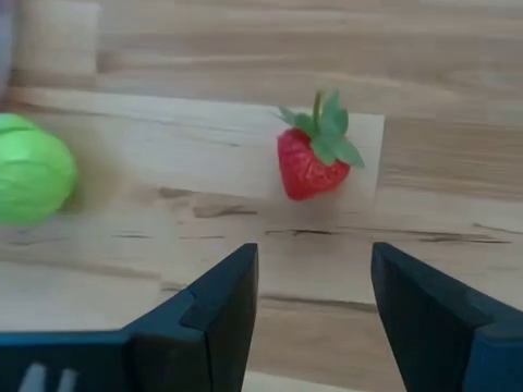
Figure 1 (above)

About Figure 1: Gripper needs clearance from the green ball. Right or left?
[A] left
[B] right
[B]

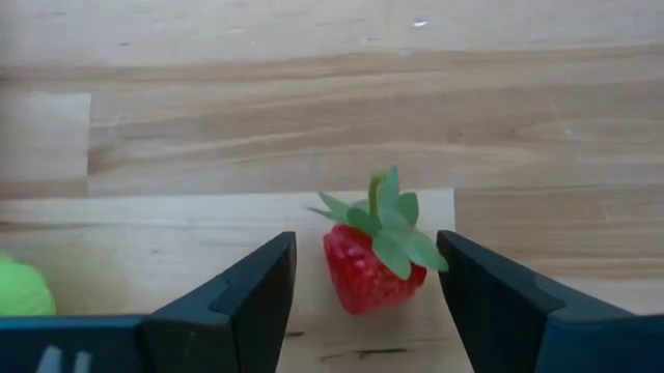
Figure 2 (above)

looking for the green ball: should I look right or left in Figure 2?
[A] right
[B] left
[B]

